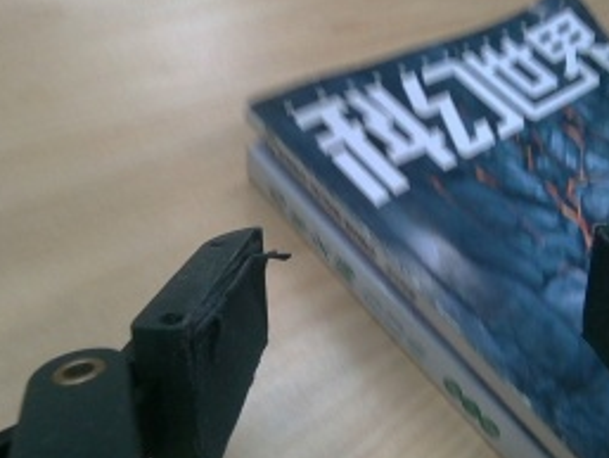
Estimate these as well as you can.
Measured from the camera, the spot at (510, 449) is 13 centimeters away.
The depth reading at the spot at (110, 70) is 21 centimeters.
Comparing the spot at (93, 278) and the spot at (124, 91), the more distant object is the spot at (124, 91).
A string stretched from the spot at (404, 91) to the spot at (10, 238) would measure 13 centimeters.
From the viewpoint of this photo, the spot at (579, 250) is 15 centimeters away.
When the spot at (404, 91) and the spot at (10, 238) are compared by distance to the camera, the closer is the spot at (10, 238).
